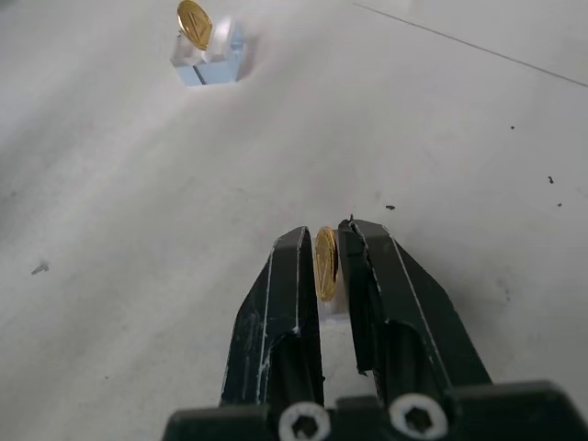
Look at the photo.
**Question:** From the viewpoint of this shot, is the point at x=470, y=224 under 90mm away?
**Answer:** No.

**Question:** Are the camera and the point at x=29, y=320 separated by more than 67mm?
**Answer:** Yes.

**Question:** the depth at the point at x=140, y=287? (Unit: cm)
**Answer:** 15.0cm.

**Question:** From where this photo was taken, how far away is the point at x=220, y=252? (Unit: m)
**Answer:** 0.152m.

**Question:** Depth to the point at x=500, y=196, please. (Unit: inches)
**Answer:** 5.6in.

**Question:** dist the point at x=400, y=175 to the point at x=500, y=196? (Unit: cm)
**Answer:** 4.0cm.

